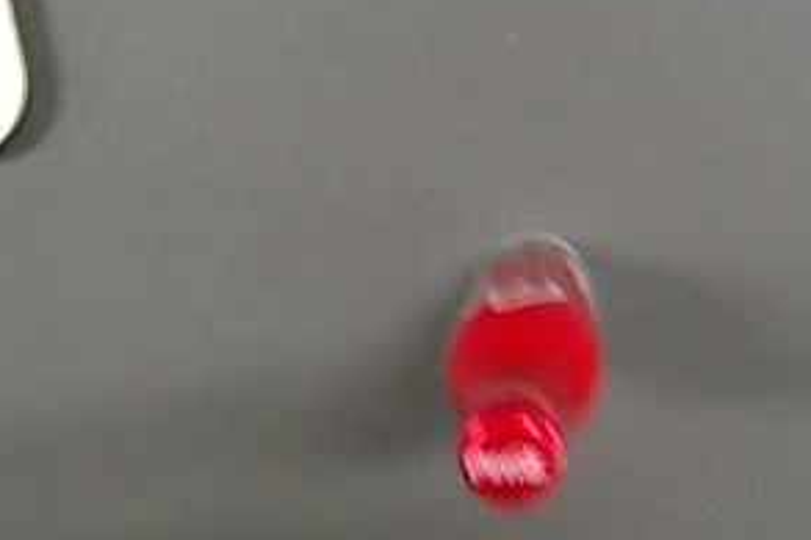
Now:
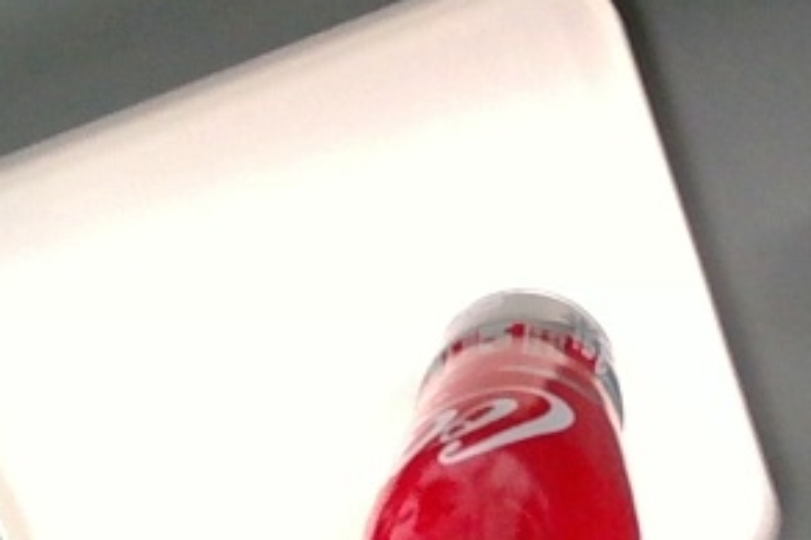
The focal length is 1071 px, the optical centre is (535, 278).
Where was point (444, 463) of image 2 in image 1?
moved
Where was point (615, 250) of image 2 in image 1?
out of view
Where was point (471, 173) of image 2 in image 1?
out of view
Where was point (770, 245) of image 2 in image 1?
out of view
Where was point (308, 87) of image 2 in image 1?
out of view
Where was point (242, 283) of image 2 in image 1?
out of view
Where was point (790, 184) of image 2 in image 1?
out of view
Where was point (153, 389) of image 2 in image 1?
out of view
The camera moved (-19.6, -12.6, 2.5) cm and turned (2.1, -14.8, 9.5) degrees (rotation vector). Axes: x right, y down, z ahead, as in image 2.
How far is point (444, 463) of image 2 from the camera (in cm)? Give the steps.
In image 1: it moved, so can't triangulate
Depth by eye ~ 16.6 cm
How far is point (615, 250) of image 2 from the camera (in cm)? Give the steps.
In image 1: out of view, so can't triangulate
Depth by eye ~ 43.7 cm
